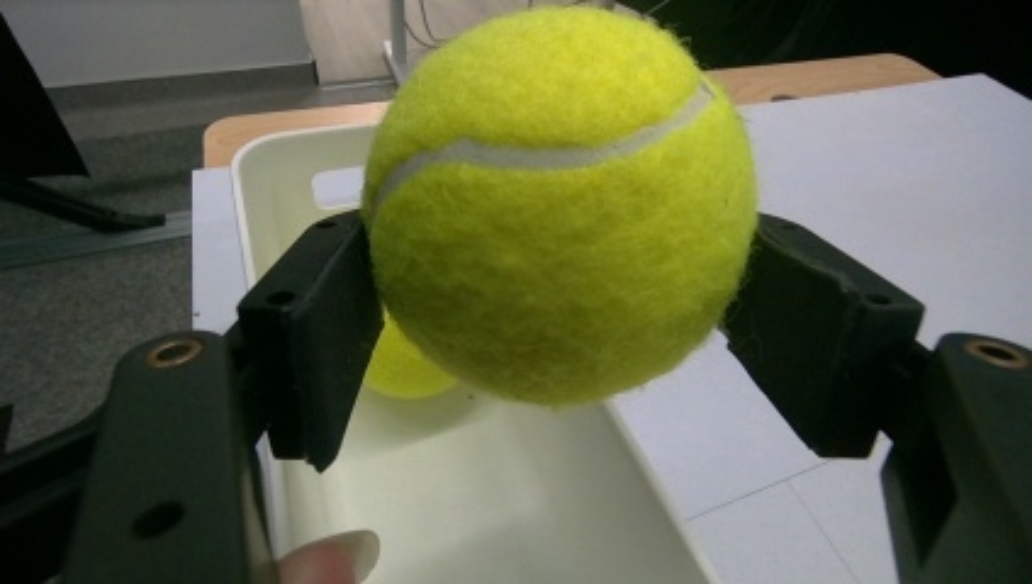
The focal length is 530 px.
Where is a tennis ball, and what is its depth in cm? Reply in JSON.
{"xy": [561, 208], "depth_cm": 5.9}
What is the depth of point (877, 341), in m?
0.069
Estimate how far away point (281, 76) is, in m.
1.636
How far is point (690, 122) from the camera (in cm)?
6.3
